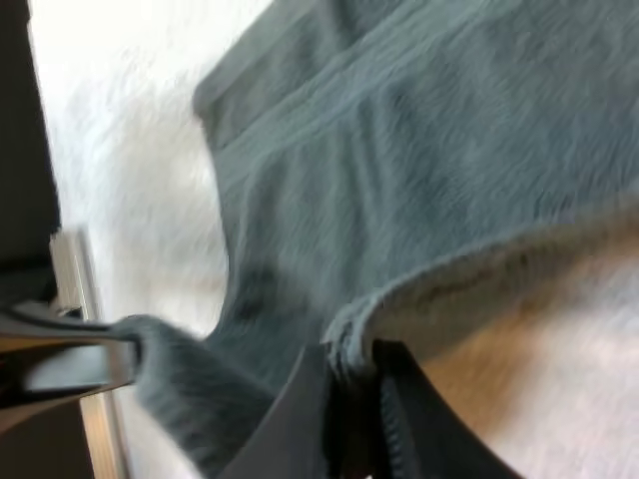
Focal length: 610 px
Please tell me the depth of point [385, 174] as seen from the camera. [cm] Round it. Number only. 27
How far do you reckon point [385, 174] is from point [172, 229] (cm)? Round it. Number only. 23
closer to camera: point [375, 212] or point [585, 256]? point [585, 256]
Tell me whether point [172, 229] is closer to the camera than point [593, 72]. No
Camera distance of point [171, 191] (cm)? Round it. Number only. 44
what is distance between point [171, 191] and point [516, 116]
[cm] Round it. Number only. 29
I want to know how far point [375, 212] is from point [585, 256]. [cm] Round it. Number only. 10
